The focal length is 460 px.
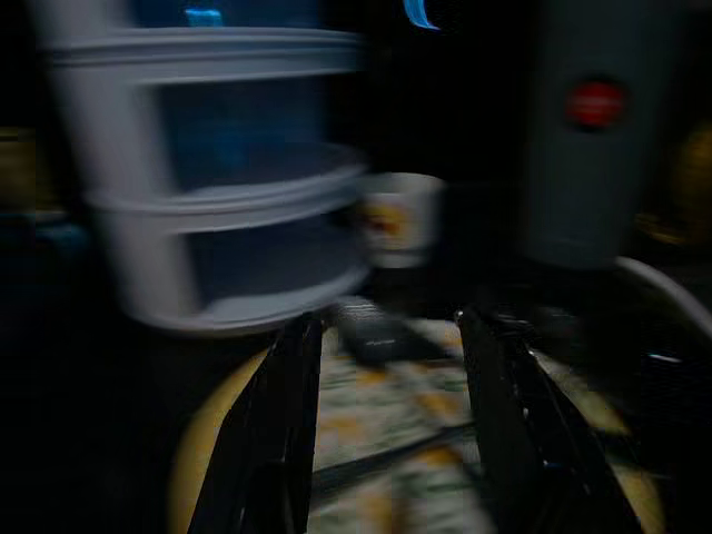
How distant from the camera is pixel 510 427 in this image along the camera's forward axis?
0.251 ft

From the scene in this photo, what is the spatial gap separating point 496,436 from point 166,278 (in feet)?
0.965

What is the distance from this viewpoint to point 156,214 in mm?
302

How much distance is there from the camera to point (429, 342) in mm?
291

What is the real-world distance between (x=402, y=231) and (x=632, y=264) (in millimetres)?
233

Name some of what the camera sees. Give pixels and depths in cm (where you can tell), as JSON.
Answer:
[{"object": "dark utensil", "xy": [372, 329], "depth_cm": 29.8}, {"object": "stacked grey-white container", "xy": [211, 166]}]

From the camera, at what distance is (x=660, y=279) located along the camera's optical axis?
43.1 cm

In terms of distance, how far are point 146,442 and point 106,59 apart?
21.8 cm

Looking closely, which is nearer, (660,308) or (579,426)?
(579,426)

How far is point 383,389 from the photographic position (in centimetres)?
25.0

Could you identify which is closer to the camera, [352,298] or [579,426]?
[579,426]

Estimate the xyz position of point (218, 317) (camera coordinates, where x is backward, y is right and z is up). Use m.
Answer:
(-0.336, -0.103, -0.040)

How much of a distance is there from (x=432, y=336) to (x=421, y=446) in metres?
0.096

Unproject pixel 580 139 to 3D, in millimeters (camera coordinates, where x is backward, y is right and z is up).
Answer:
(-380, 186, 104)

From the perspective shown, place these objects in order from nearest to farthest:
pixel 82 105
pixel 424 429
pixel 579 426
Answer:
pixel 579 426 → pixel 424 429 → pixel 82 105

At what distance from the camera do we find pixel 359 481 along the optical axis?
195 mm

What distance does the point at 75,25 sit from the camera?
264 mm

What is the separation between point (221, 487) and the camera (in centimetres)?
6.4
